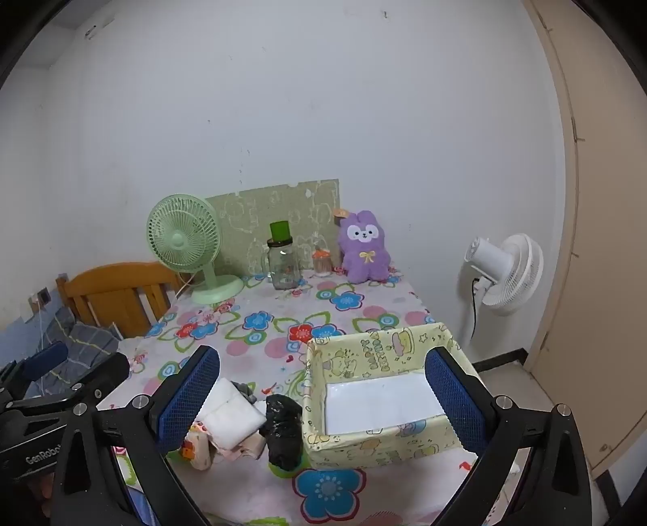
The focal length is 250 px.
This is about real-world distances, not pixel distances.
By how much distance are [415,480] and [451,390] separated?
233 millimetres

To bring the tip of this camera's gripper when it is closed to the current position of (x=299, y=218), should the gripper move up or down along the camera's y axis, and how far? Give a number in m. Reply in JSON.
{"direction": "up", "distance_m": 0.220}

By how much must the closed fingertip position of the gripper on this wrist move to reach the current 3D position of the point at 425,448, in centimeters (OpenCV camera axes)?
(11.5, 15.4, 8.2)

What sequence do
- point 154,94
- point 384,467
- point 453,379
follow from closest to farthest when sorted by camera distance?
point 453,379
point 384,467
point 154,94

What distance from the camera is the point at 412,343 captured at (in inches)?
12.86

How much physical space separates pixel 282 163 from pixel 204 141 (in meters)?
0.275

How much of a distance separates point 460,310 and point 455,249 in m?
0.278

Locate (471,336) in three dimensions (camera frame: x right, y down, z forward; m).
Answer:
(0.686, 0.269, 0.973)

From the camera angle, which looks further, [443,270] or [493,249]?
[443,270]

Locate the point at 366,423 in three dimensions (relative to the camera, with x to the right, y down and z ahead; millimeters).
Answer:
(60, 195, 287)

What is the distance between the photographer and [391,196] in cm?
73.7

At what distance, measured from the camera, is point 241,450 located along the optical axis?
254 millimetres

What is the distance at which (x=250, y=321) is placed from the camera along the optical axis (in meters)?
0.564

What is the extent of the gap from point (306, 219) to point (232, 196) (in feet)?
0.816

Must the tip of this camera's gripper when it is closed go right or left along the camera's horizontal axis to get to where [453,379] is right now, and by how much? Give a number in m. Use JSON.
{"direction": "right", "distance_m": 0.049}

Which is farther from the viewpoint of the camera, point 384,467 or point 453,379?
point 384,467

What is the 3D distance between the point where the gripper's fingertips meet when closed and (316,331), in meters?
0.386

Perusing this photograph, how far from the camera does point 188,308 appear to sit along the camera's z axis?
646mm

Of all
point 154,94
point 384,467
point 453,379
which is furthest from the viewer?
point 154,94

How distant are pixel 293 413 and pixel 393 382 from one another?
15.6cm

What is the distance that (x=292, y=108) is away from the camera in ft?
2.034

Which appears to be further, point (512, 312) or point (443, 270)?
point (443, 270)

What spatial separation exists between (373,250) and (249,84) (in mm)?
643

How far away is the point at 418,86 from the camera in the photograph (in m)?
0.581

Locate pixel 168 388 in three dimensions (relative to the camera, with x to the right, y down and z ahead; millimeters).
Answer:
(-55, 40, 70)

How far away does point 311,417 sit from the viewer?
0.717 feet

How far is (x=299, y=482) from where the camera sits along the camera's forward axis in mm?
220
